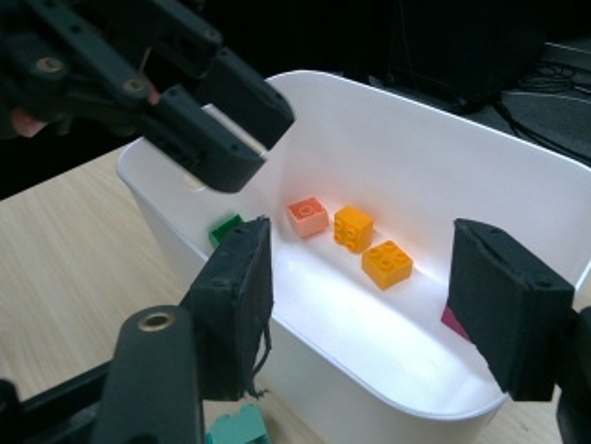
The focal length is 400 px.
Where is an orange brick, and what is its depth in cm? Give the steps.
Position in the image: (386, 263)
Opposite edges: (367, 274), (405, 254)
Size in the image = √((405 − 367)² + (274 − 254)²) = 43 px
True size ≈ 3.6 cm
Distance from the camera = focal length × true size / size in the image = 400 × 3.6 / 43 = 33.5 cm
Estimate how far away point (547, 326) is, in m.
0.069
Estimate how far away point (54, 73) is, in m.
0.113
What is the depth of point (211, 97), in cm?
16.9
